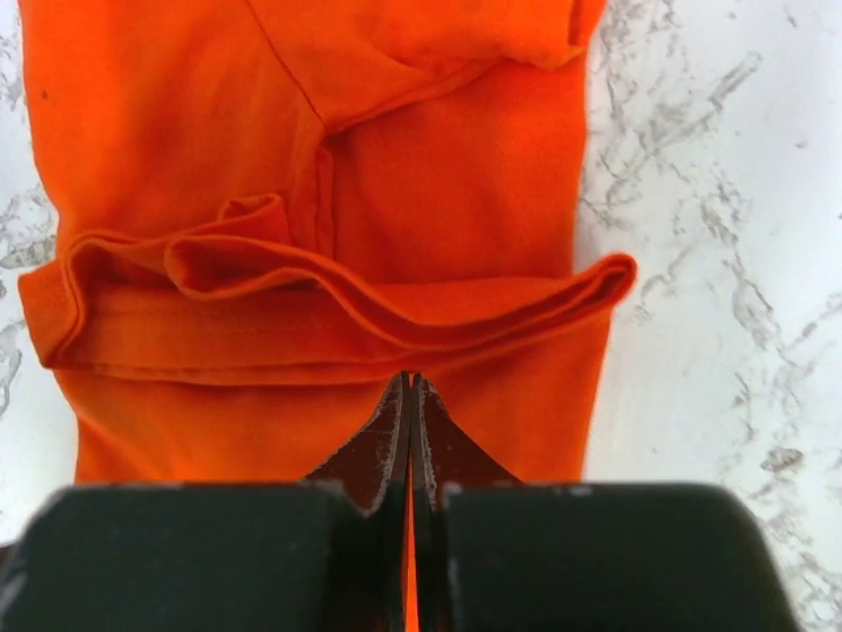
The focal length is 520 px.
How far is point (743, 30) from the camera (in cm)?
15.6
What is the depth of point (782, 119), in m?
0.158
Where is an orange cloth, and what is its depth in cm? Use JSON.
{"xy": [313, 196], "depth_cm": 16.2}
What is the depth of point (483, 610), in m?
0.029
